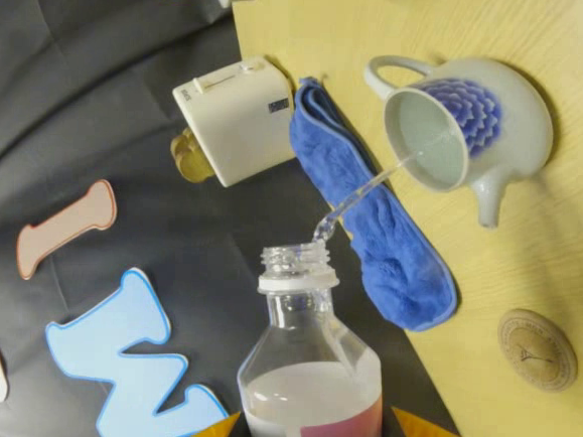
### What's the depth of the round wooden coaster seen at 538,349 in this frame? Reply in plain English.
The round wooden coaster seen at 538,349 has a depth from the camera of 19.7 centimeters.

### What's the depth of the spot at 503,346 in this frame? Reply in plain English.
The spot at 503,346 has a depth from the camera of 25.0 centimeters.

### What's the depth of the white toaster seen at 236,119 in this frame? Reply in plain English.
The white toaster seen at 236,119 has a depth from the camera of 42.4 centimeters.

### What's the depth of the spot at 424,433 in this frame? Reply in plain English.
The spot at 424,433 has a depth from the camera of 8.7 centimeters.

### What's the depth of the spot at 71,185 in this frame? Reply in plain English.
The spot at 71,185 has a depth from the camera of 55.2 centimeters.

